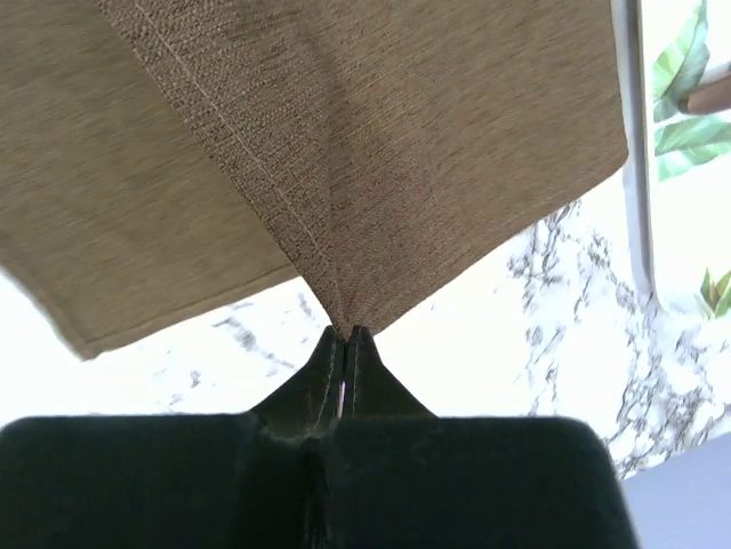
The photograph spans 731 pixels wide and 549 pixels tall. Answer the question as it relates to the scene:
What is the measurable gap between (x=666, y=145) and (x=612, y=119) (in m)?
0.05

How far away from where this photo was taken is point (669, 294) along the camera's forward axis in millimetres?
275

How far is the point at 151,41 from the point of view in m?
0.13

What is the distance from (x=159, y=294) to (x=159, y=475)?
20.9 centimetres

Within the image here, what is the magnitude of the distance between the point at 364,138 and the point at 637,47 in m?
0.14

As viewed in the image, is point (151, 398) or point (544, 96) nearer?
point (544, 96)

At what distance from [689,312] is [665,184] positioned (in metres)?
0.10

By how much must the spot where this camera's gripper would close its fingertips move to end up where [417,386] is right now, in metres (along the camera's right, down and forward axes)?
(0.036, 0.048, 0.131)

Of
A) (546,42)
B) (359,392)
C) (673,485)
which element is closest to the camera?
(359,392)

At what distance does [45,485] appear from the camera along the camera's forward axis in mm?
31

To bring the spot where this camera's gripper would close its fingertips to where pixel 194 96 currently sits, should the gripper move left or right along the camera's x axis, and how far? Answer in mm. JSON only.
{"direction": "left", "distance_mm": 47}

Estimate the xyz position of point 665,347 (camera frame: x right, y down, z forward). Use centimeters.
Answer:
(20.2, 4.8, 30.2)

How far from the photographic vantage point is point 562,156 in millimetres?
195

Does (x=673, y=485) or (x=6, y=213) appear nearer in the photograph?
(x=6, y=213)

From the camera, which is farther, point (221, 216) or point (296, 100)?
point (221, 216)

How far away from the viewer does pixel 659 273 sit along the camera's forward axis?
0.27 meters

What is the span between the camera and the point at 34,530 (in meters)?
0.03

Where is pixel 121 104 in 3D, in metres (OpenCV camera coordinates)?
(-0.099, -0.069, 0.178)

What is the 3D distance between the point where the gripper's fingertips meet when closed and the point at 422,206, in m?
0.06

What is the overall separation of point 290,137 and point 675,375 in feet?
1.05

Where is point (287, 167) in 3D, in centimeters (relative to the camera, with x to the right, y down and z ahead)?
(-2.7, -3.6, 14.7)

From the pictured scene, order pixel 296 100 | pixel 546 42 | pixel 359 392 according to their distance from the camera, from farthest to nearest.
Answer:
pixel 546 42 → pixel 296 100 → pixel 359 392

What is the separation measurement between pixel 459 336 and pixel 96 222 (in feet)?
0.65

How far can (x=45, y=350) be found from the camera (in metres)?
0.23

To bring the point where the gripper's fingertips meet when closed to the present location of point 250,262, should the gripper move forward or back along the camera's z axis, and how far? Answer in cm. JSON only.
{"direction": "forward", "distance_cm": 7.2}

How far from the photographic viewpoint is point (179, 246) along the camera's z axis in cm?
21.0

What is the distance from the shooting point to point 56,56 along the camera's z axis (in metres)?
0.17
